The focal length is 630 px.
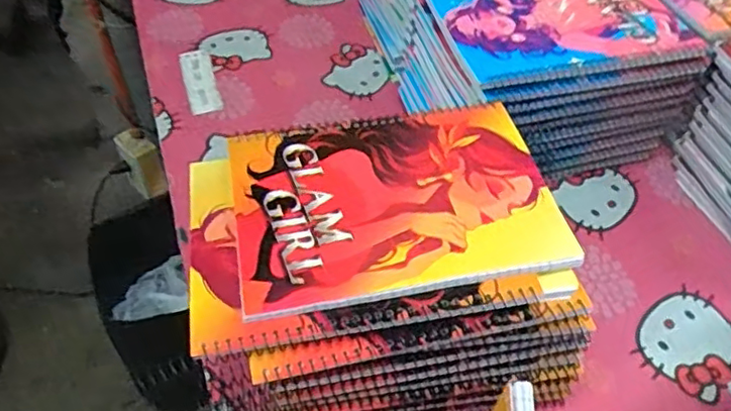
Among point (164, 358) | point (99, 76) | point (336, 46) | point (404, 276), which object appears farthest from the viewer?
point (99, 76)

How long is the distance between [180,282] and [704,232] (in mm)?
961

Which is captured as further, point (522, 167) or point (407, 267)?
point (522, 167)

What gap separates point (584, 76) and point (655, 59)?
0.062 metres

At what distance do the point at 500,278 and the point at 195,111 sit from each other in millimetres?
399

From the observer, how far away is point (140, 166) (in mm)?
1196

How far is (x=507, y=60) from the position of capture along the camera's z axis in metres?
0.495

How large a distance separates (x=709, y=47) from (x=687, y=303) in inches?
8.19

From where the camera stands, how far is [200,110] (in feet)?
2.116

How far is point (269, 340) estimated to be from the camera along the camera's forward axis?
1.134ft

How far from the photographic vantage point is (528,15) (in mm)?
530

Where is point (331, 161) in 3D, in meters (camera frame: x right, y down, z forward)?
(-0.022, -0.030, 0.423)

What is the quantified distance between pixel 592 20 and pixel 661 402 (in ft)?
1.006

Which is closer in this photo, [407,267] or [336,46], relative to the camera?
[407,267]

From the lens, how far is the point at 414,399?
397 mm

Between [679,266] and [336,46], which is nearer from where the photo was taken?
[679,266]

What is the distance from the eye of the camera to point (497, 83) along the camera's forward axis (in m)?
0.473

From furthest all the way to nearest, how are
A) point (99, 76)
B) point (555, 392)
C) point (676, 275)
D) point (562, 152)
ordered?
point (99, 76) > point (562, 152) > point (676, 275) > point (555, 392)

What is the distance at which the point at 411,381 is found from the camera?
38.6cm

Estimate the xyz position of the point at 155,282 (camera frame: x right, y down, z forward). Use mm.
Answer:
(-422, 155, 1288)

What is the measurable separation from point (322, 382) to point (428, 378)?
66 mm

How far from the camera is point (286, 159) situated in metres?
0.426

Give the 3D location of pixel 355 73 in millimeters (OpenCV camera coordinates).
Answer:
(-10, -141, 678)
